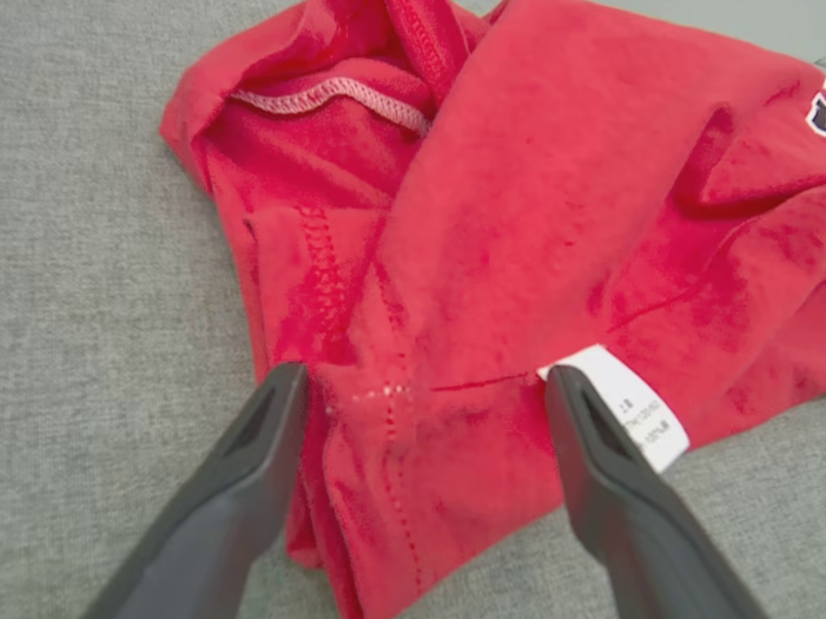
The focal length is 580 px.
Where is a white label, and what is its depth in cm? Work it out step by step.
Location: (653, 427)
Endpoints: (579, 351), (678, 457)
Apparent size = sqrt((678 - 579)**2 + (457 - 351)**2) = 145 px
Physical size ~ 3.1 cm
Distance from the camera = focal length * physical size / apparent size = 580 * 3.1 / 145 = 12.4 cm
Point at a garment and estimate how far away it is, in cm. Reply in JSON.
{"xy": [507, 201], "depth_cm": 12.9}
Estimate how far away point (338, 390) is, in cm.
9.5
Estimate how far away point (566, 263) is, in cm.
12.8
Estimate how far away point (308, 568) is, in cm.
11.0
